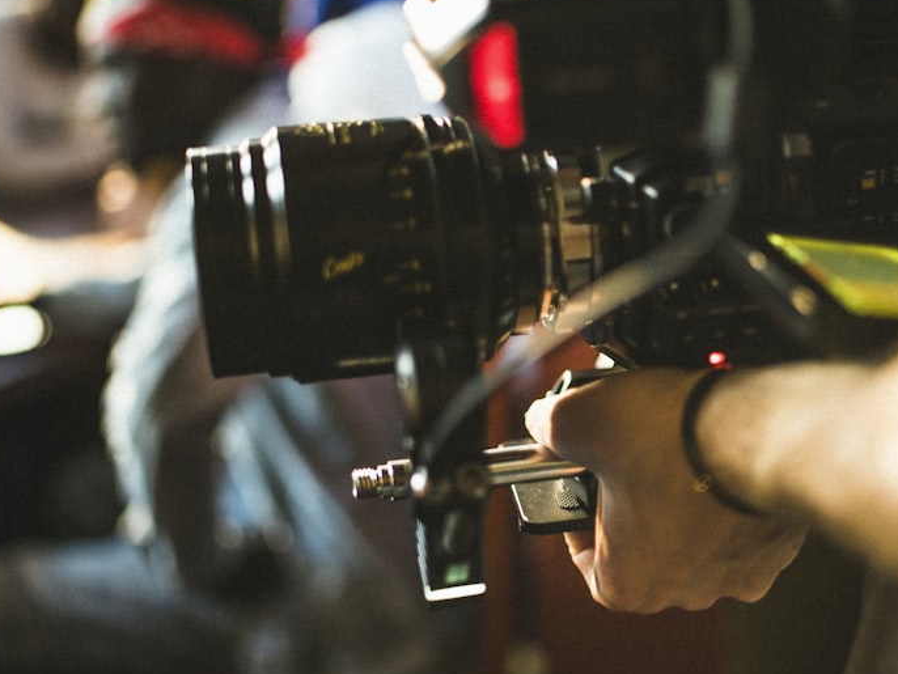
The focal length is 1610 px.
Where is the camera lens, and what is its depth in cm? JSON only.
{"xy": [360, 245], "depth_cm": 67.7}
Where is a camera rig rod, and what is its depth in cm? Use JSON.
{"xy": [491, 460], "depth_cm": 69.6}
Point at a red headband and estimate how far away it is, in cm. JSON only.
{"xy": [170, 29], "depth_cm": 168.4}
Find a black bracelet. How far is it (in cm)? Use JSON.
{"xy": [695, 452], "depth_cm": 64.2}
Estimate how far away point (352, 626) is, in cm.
140.0
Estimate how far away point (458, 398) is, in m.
0.657
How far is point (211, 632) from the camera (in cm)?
146.2
